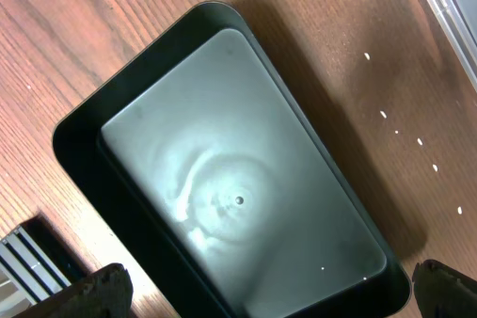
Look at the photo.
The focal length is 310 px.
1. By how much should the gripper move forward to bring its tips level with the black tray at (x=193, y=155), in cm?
17.8
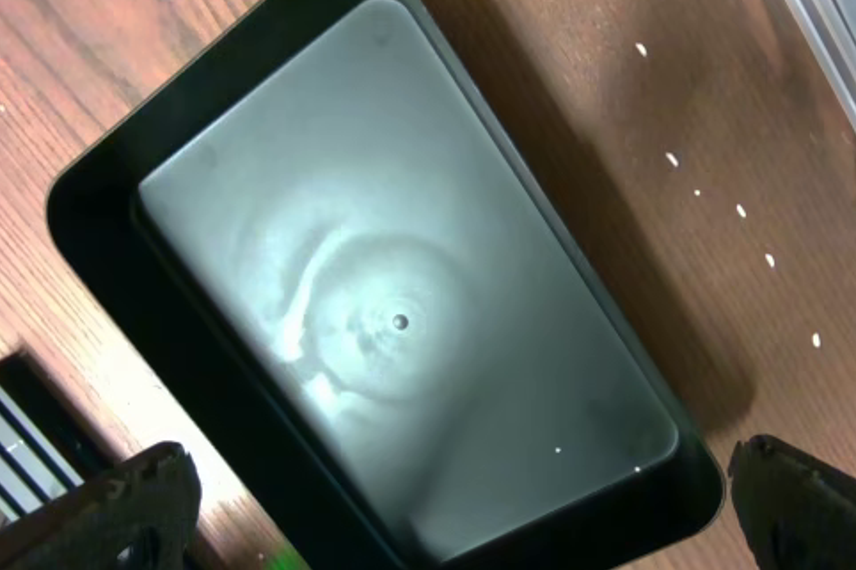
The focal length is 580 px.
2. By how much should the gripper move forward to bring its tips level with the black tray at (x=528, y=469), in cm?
14.1
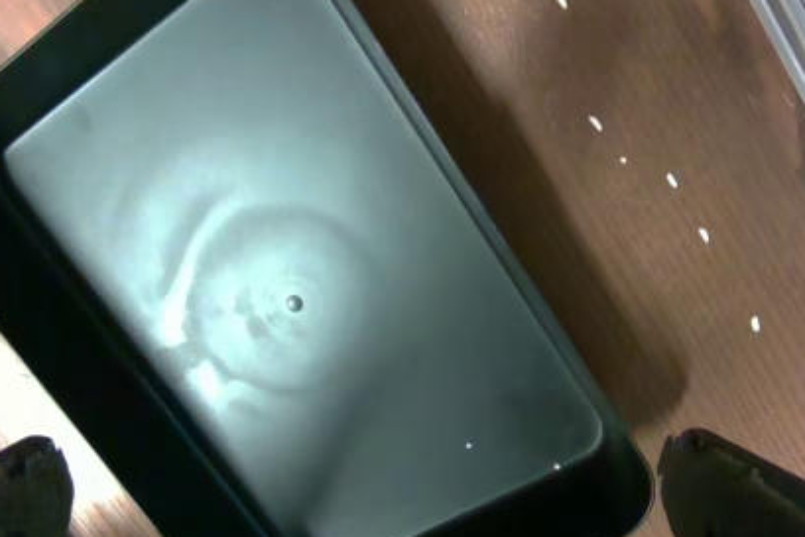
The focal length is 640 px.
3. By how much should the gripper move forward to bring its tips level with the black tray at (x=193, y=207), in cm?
17.8
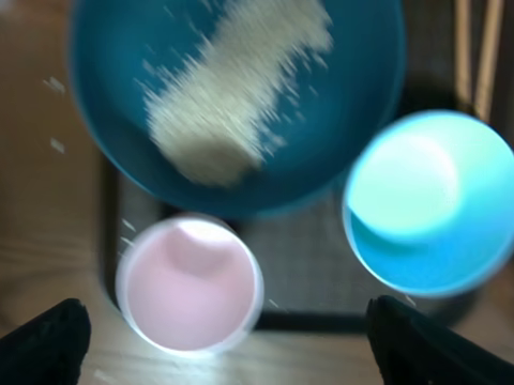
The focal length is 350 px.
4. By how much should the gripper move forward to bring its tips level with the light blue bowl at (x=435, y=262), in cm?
13.6
